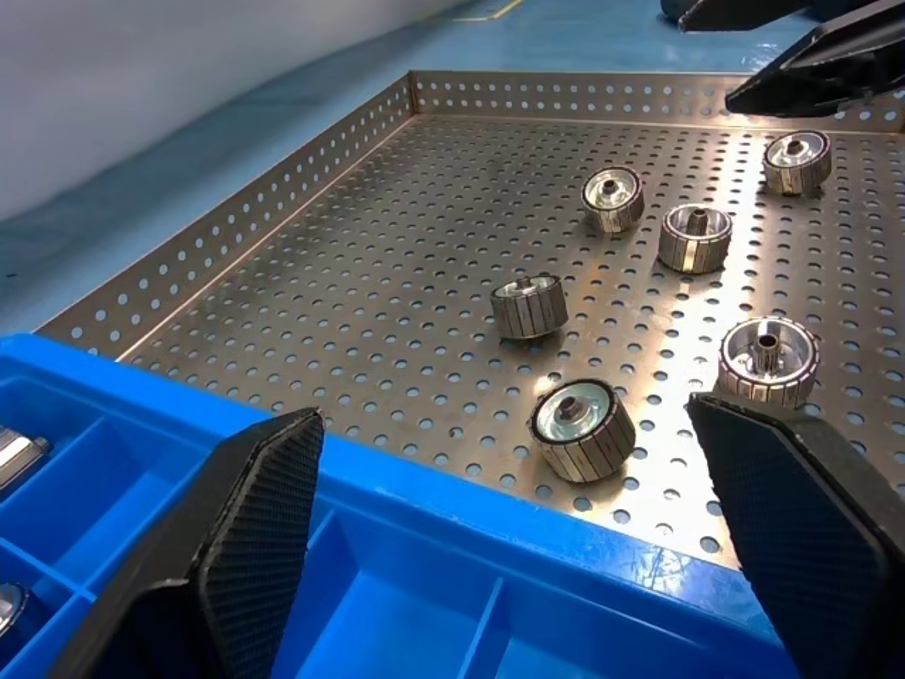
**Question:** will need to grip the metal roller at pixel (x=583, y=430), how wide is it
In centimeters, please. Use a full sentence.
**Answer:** To grasp the metal roller at pixel (x=583, y=430), the gripper must open about 3.5 cm.

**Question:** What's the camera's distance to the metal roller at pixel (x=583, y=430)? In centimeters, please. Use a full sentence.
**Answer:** The depth at the metal roller at pixel (x=583, y=430) is 20.7 cm.

